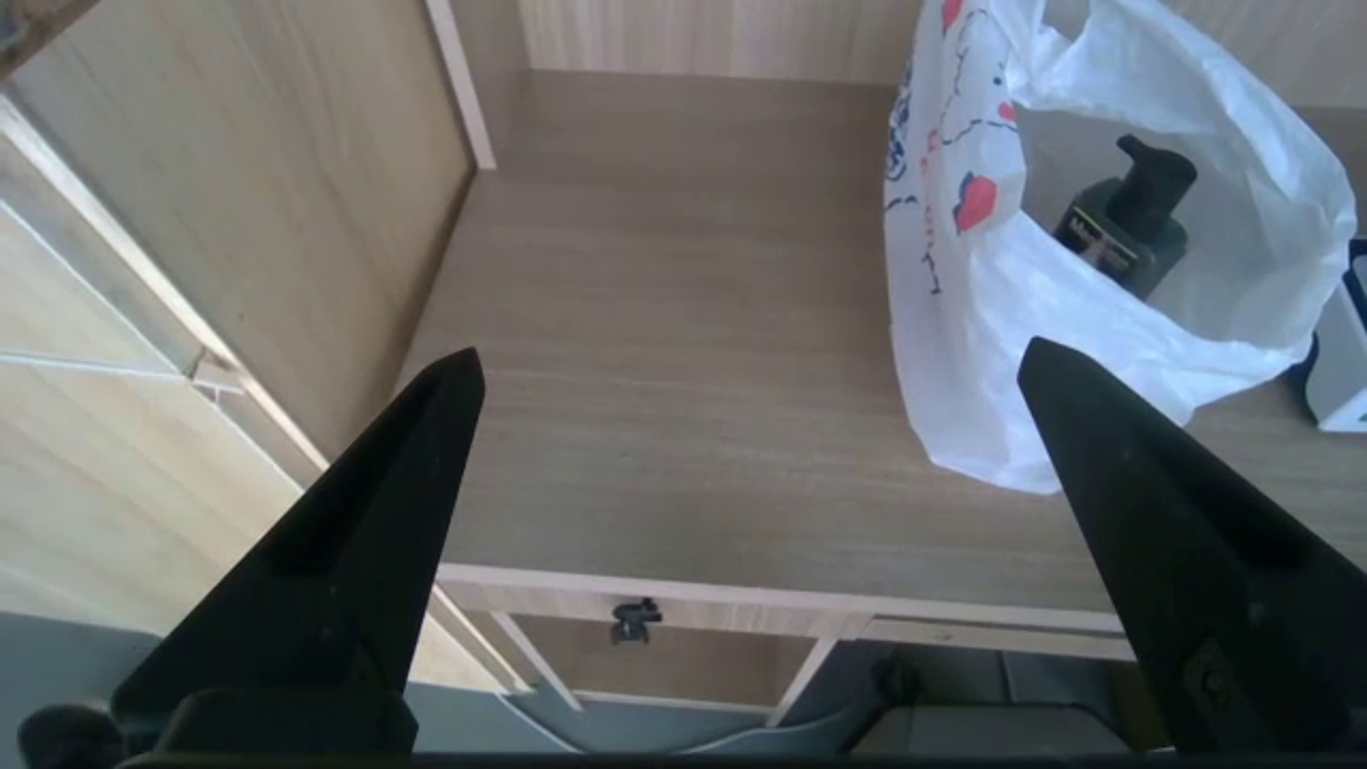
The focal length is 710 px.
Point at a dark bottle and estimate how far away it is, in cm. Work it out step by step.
Pixel: (1118, 227)
Edges: (1099, 182), (1185, 245)
Size in pixels = √((1185 - 1099)² + (245 - 182)²) = 107 px
Real size ≈ 5.7 cm
Depth = focal length · real size / size in pixels = 710 · 5.7 / 107 = 37.8 cm
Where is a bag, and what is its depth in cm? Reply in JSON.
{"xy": [979, 114], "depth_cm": 32.4}
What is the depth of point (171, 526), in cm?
50.6
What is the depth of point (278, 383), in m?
0.371
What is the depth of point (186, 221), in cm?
29.8
